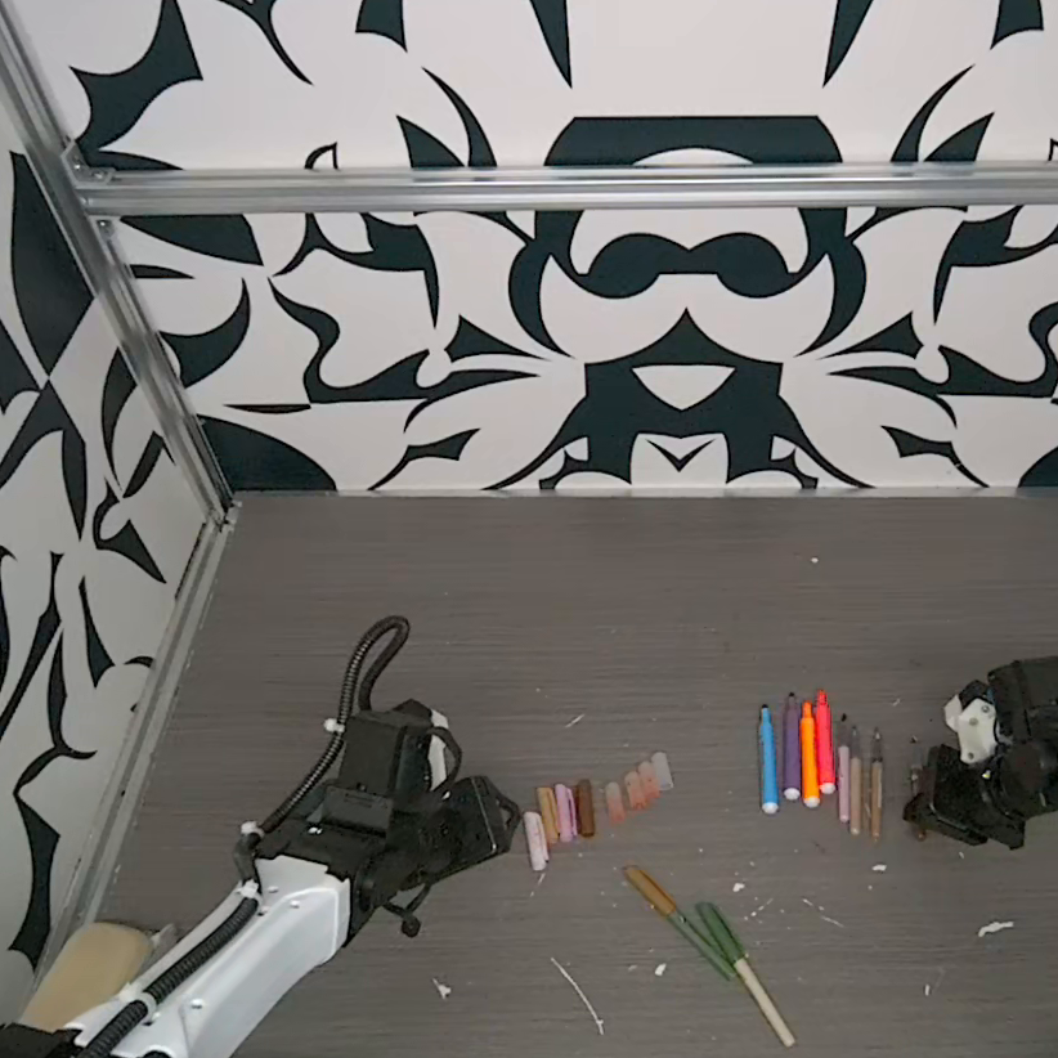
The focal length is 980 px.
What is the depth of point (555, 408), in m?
1.18
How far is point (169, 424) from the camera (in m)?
1.17
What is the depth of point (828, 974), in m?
0.86
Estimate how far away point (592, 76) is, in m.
0.89
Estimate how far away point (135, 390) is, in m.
1.10
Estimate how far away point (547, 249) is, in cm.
102.8
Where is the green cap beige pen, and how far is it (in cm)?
(717, 927), 87.8 cm
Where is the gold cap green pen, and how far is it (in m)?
(640, 882), 0.907 m
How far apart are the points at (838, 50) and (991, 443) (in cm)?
52.7
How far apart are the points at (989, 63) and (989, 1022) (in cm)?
84.4
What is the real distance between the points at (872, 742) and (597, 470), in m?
0.49
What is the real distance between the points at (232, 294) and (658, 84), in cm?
50.6
